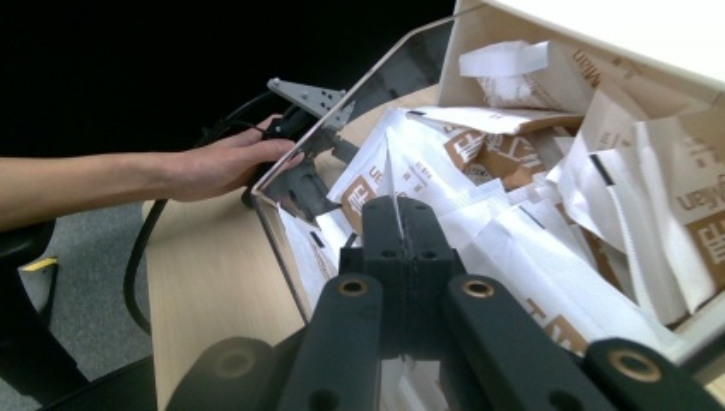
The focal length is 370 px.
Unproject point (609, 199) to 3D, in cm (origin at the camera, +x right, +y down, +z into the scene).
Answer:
(6.8, -0.2, 10.1)

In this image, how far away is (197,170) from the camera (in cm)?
34.9

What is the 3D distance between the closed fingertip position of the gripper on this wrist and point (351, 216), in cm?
5.7

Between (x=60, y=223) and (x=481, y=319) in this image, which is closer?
(x=481, y=319)

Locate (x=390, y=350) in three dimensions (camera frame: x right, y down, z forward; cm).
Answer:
(0.6, 3.2, 8.3)

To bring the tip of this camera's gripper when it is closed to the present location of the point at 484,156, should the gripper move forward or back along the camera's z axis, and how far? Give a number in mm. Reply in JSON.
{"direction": "forward", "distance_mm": 25}

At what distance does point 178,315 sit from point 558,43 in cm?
37.0

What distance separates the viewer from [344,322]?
61 mm

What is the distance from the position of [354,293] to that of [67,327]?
1.512 m

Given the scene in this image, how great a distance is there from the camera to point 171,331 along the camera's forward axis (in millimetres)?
344

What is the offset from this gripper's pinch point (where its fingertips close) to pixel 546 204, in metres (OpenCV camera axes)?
(0.048, -0.007, 0.002)

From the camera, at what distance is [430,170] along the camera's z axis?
0.457 feet

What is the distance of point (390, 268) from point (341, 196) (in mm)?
91

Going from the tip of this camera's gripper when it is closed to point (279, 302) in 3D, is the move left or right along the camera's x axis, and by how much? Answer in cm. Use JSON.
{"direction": "left", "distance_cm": 8.7}

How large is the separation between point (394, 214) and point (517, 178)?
58mm

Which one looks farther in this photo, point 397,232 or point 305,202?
point 305,202

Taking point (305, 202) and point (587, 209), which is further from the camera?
point (305, 202)

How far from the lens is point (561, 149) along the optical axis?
0.442ft

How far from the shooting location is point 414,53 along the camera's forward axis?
15.5 cm

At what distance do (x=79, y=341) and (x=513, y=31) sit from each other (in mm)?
1463

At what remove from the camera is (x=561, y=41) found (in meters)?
0.123

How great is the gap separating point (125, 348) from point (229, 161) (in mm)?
1074

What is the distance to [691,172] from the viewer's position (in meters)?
0.104

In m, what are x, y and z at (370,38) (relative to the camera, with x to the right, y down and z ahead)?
(0.015, -0.293, 0.653)

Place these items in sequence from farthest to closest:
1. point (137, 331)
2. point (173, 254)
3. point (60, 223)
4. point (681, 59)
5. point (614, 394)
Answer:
point (60, 223) → point (137, 331) → point (173, 254) → point (681, 59) → point (614, 394)

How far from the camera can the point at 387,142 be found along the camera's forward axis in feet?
0.511

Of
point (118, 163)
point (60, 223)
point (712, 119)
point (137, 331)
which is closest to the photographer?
point (712, 119)
